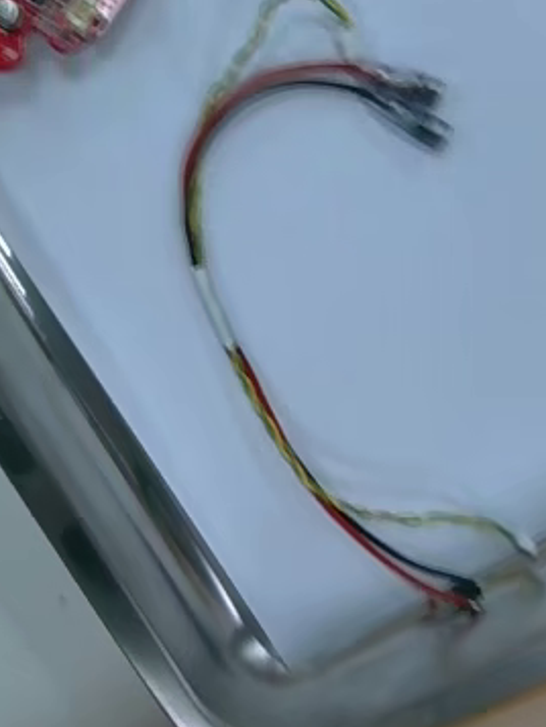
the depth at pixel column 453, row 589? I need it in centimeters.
approximately 23.6 centimeters
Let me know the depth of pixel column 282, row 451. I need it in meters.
approximately 0.233 meters
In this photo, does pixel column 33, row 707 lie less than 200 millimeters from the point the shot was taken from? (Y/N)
N
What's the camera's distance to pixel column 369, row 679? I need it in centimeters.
approximately 23.0 centimeters
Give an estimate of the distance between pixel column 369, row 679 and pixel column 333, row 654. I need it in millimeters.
approximately 16 millimeters
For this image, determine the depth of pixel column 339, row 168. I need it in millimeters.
approximately 218 millimeters
